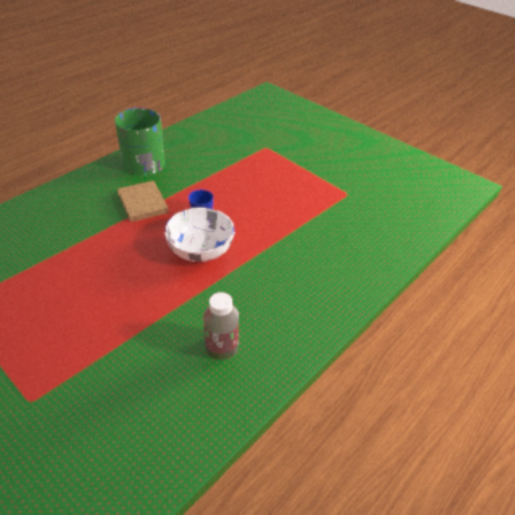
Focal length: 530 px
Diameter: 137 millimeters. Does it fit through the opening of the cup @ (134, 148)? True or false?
False.
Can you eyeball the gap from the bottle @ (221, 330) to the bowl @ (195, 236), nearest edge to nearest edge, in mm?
About 135 millimeters.
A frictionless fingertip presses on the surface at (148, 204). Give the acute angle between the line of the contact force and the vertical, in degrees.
About 1 deg.
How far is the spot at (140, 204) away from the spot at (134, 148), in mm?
About 127 millimeters.
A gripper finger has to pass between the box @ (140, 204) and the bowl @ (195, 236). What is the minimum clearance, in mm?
About 63 millimeters.
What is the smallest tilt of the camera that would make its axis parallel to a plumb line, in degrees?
About 46 deg.
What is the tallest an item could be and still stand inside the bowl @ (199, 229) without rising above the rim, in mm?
About 39 millimeters.
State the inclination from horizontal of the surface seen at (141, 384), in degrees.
About 0 deg.
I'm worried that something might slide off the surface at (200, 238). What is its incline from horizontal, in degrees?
About 2 deg.
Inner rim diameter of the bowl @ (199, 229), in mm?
About 114 millimeters.
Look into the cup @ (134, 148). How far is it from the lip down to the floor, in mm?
About 99 millimeters.
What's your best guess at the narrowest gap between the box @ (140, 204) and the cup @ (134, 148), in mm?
About 43 millimeters.
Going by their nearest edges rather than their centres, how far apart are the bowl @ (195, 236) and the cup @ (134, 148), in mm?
About 193 millimeters.
